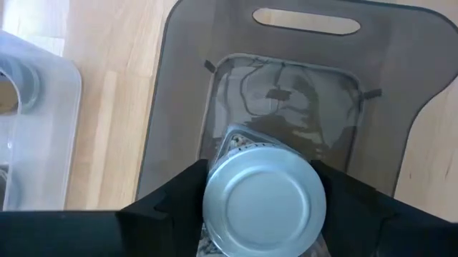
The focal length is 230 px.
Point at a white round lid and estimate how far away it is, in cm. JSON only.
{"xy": [265, 198], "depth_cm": 6.5}
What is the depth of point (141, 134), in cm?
19.8
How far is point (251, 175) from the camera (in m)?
0.065
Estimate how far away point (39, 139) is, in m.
0.212
